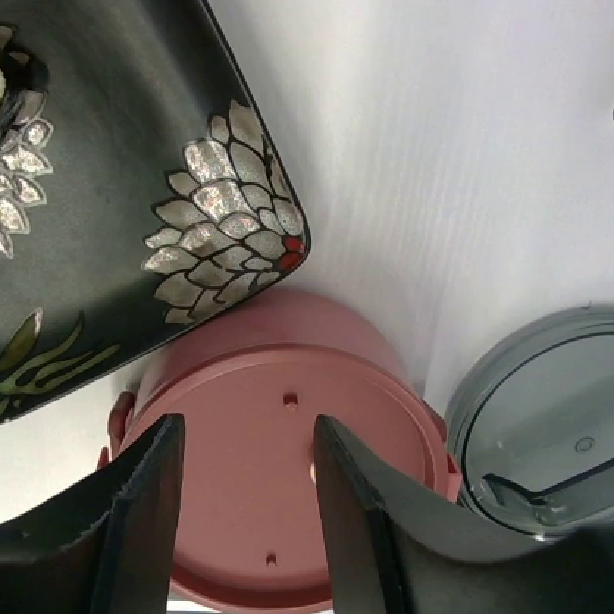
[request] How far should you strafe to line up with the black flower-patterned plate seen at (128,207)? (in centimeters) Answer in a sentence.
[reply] I need to move sideways to line up with the black flower-patterned plate seen at (128,207), and the move is 5.3 centimeters to the left.
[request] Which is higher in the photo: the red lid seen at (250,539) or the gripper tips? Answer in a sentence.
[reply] In the photo, the gripper tips appear higher than the red lid seen at (250,539).
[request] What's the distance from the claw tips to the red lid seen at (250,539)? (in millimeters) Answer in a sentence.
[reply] Measured from the fingertips, the red lid seen at (250,539) is 139 millimeters away.
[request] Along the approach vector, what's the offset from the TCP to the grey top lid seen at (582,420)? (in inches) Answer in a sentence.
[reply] To be level with the grey top lid seen at (582,420), the gripper must still advance 3.4 inches.
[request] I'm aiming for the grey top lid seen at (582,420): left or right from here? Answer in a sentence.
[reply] Relative to the end effector, the grey top lid seen at (582,420) falls on the right.
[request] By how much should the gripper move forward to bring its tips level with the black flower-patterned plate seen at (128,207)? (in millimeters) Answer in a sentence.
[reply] Along the tool axis, the black flower-patterned plate seen at (128,207) sits beyond the tool tip by 131 millimeters.
